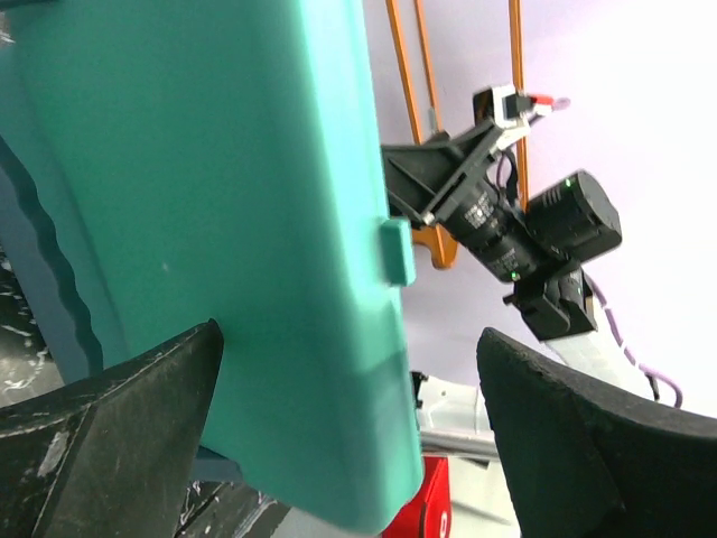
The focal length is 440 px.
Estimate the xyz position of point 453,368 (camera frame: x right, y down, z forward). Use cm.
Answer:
(22.8, 21.4, 97.7)

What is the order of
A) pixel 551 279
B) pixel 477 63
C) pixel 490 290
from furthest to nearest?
1. pixel 490 290
2. pixel 477 63
3. pixel 551 279

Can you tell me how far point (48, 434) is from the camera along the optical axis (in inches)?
2.55

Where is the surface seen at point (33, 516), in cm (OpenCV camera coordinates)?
(-4.8, 3.7, 6.5)

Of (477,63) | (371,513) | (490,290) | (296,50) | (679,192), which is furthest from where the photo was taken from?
(490,290)

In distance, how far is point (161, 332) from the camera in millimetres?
172

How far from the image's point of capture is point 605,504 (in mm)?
71

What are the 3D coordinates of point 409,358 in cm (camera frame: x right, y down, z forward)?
(13.5, 19.7, 101.0)

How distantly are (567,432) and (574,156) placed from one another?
80.8 centimetres

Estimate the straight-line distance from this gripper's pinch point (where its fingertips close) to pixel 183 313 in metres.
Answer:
0.059

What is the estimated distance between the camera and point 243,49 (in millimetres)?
104

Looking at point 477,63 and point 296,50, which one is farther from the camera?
point 477,63

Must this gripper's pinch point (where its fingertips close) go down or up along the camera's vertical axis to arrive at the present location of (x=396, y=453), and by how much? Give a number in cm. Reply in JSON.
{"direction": "down", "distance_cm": 3.7}

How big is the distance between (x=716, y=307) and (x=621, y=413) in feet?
2.898

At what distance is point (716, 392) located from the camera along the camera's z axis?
2.523ft

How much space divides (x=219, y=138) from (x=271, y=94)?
2.4cm

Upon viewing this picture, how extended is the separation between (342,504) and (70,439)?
0.314ft

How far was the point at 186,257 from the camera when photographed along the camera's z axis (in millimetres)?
145

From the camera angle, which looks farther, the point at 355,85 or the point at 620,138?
the point at 620,138

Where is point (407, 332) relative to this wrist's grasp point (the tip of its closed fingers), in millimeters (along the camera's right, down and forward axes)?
(130, 117, 843)

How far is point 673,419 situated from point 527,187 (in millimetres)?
690

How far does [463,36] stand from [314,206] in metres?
0.823

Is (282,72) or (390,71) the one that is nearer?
(282,72)

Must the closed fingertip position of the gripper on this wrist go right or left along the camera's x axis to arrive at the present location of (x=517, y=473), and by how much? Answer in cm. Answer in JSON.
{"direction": "right", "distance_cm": 4.3}

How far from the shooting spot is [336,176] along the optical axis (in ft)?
0.365

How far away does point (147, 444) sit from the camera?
9.6cm

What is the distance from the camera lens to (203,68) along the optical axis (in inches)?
4.48
